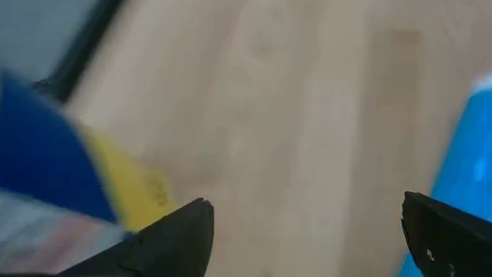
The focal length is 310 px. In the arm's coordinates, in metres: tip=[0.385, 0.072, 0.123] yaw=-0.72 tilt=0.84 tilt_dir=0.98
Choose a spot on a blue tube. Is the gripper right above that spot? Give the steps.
Blue tube: at (479, 164)
Going straight down, the gripper lands at: (316, 255)
Error right in the picture ≈ 0.102 m
Error up in the picture ≈ 0.043 m
Picture right, in the arm's axes = (cos(yaw), sin(yaw)) = (cos(-0.72), sin(-0.72)) = (0.752, -0.659)
Picture up, in the arm's axes = (-sin(yaw), cos(yaw)) = (0.659, 0.752)
Move = error right · picture right + error up · picture up = 0.102 · (0.752, -0.659) + 0.043 · (0.659, 0.752) = (0.105, -0.035) m
Goal = tip + move = (0.385, 0.072) + (0.105, -0.035) = (0.490, 0.037) m
Length of the move = √(0.105² + (-0.035)²) = 0.111 m
Lined up (within 0.02 m)? 0.111 ≥ 0.02, so no
